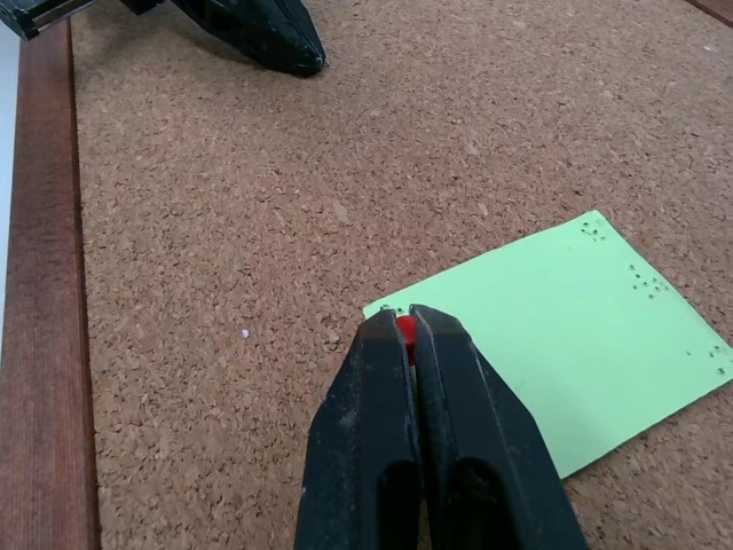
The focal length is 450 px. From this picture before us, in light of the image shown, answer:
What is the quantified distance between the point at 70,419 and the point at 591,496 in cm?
10.8

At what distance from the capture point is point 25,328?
107mm

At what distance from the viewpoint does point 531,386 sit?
10.0 cm

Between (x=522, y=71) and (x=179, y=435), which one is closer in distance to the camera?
(x=179, y=435)

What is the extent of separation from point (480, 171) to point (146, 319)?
103mm

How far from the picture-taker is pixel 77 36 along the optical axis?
7.12 inches

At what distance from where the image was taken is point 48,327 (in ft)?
0.352

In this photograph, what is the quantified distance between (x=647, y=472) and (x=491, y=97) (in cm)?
12.4

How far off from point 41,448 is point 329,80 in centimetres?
14.0

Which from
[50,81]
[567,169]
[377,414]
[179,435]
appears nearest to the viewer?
[377,414]

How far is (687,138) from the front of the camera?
5.77 inches

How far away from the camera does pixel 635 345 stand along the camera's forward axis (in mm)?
105

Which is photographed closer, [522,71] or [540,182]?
[540,182]

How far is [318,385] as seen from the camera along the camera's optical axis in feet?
0.330

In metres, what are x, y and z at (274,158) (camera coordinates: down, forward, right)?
(-0.038, 0.141, -0.027)

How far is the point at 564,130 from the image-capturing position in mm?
149

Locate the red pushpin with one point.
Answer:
(404, 332)

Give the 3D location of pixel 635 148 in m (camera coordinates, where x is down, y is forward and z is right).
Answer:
(-0.042, 0.144, 0.089)
